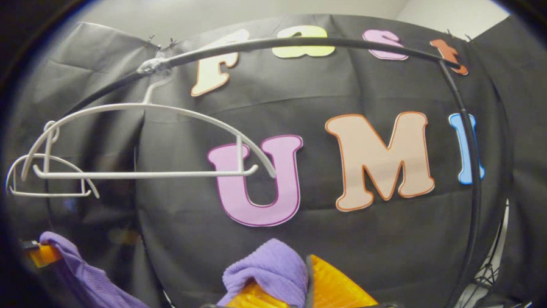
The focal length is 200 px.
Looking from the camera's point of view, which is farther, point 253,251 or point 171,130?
point 171,130

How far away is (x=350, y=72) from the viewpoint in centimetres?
59.1

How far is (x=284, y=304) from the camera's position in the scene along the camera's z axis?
67 mm

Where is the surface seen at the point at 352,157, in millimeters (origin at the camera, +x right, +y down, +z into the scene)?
(221, 8, 509)

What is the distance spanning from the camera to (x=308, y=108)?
0.572 meters

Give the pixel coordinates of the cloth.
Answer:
(103, 306)

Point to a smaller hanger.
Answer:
(45, 172)

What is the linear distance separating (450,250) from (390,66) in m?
0.811

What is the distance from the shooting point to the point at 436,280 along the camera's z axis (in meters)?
0.354

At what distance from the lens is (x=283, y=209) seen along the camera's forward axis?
53.1cm

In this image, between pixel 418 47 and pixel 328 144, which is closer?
pixel 328 144

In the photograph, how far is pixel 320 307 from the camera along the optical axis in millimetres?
63

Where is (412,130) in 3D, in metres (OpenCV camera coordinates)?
(0.435, -0.101, 0.500)

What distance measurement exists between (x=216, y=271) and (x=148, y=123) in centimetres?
64.3

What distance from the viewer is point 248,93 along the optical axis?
629 mm

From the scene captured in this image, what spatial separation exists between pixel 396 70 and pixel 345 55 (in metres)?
0.210

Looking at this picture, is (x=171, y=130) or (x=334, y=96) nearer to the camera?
(x=334, y=96)

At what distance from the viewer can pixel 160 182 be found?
57.8 cm

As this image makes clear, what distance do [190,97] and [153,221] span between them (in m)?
0.519
